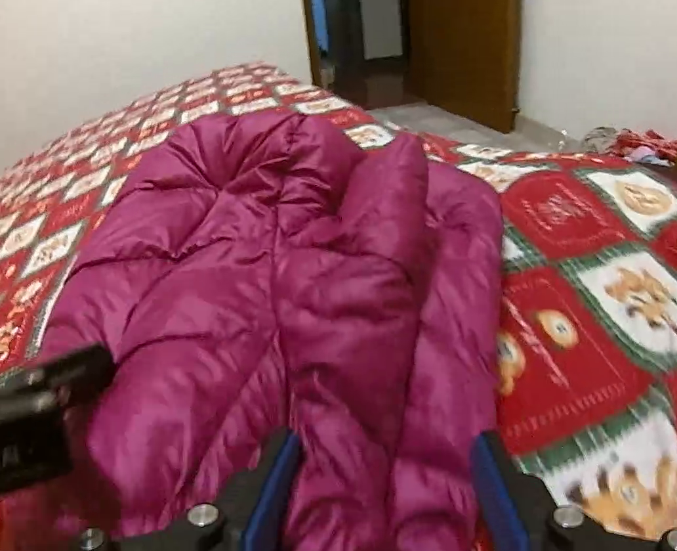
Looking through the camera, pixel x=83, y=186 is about 55.0 cm away.
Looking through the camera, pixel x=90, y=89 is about 169.3 cm away.
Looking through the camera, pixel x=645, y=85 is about 112.9 cm away.
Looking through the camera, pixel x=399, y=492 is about 10.4 cm away.
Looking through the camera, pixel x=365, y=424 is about 11.2 cm away.
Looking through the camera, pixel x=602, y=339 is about 17.4 cm away.
